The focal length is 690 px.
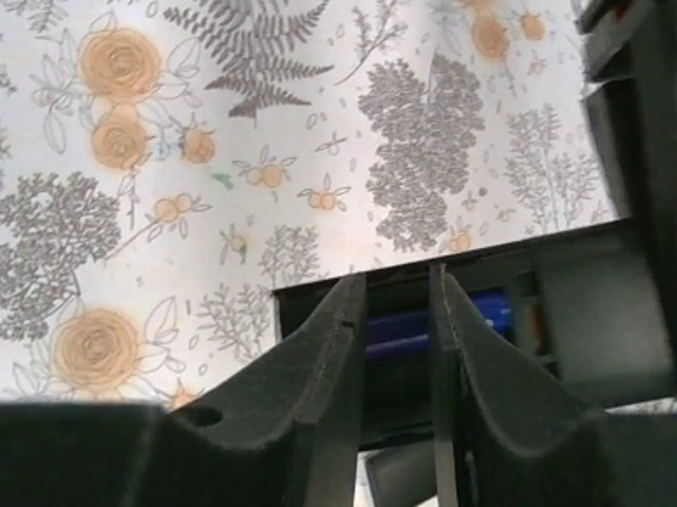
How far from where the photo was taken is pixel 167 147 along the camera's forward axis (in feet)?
1.223

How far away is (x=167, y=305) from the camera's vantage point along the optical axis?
1.222 ft

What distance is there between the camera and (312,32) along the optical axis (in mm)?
404

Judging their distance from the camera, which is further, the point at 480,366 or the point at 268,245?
the point at 268,245

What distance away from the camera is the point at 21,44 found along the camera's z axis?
0.347 m

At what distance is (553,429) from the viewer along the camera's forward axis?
70 millimetres

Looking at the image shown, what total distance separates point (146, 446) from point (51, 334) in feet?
1.129

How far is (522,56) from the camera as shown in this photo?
46.1 cm

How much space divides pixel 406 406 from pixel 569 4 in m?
0.424

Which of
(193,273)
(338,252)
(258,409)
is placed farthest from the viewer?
(338,252)

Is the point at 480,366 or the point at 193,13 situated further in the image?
the point at 193,13

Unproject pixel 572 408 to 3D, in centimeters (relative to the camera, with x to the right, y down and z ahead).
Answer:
(2.6, 1.7, 7.5)

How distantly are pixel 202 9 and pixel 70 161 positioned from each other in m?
0.109

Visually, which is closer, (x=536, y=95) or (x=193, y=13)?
(x=193, y=13)

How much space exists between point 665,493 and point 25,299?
0.357m

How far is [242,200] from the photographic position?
0.387m

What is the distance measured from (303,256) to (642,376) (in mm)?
275

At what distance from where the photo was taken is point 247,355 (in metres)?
0.388

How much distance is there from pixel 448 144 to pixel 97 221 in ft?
0.705

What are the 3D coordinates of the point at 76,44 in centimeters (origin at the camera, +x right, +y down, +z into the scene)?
(-13.4, -10.7, 35.7)

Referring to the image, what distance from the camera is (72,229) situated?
0.356 metres

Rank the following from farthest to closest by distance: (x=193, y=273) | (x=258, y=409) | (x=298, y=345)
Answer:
(x=193, y=273), (x=298, y=345), (x=258, y=409)

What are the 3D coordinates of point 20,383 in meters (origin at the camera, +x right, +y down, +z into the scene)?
(-0.151, 0.061, 0.347)
